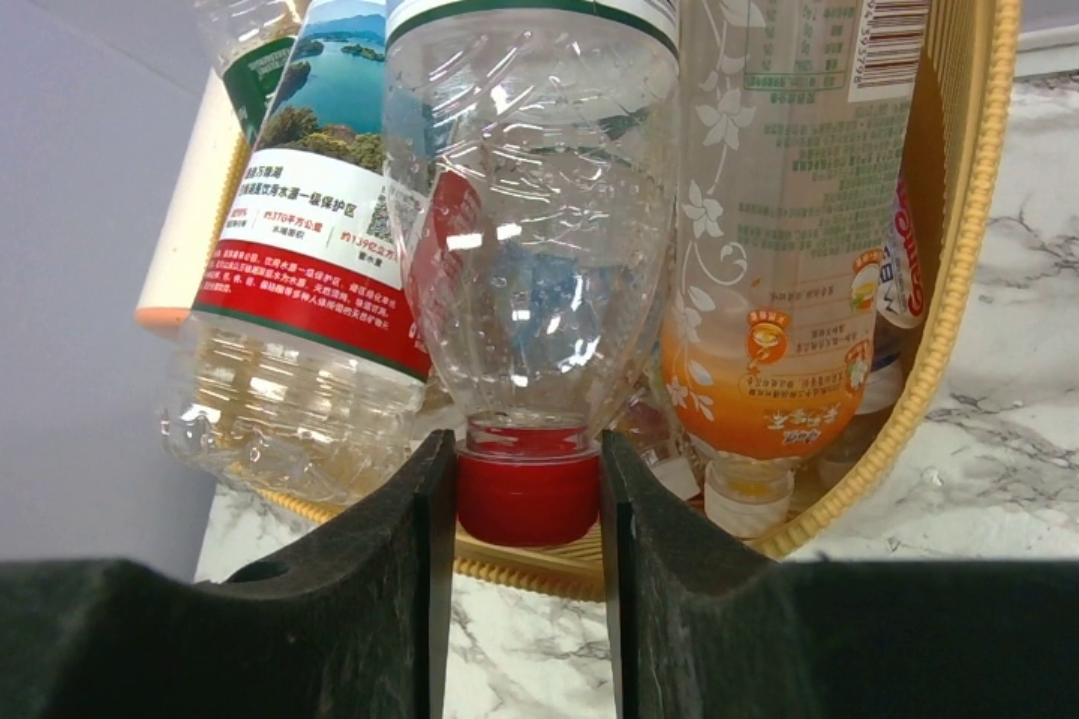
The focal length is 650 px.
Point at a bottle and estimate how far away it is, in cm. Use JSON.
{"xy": [529, 119], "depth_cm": 12.2}
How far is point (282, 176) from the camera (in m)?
0.15
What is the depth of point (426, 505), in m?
0.10
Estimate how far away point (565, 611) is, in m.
0.47
